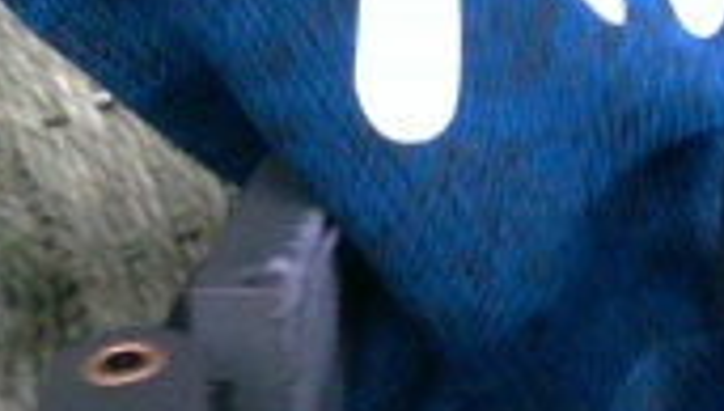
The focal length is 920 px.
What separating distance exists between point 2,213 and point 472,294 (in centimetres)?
10.2

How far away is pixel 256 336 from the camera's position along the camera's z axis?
75mm

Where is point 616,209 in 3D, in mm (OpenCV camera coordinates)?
(28, 0, 98)

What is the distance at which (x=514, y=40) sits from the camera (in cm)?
9.3

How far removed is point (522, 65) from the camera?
93 millimetres

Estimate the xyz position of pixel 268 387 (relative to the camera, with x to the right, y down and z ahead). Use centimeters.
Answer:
(-0.7, 1.4, 7.5)

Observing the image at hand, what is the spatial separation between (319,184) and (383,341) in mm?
19

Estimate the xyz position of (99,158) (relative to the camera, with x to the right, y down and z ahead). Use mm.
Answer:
(-48, -9, 178)

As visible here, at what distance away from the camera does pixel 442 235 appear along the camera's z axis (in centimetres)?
9.0

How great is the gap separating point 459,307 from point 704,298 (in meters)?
0.034

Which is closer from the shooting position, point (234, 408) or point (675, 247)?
point (234, 408)

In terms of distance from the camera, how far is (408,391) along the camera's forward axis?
0.316 feet

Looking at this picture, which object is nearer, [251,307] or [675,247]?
[251,307]

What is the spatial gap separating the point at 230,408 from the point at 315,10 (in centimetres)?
3.8

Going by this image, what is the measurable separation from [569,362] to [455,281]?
0.016 metres

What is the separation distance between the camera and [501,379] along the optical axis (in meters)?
0.092

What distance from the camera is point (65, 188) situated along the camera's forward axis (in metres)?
0.177

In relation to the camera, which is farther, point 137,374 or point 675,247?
point 675,247

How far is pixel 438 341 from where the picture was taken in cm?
9.1

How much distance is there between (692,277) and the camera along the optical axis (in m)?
0.105

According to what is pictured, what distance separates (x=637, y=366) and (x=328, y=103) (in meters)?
0.044
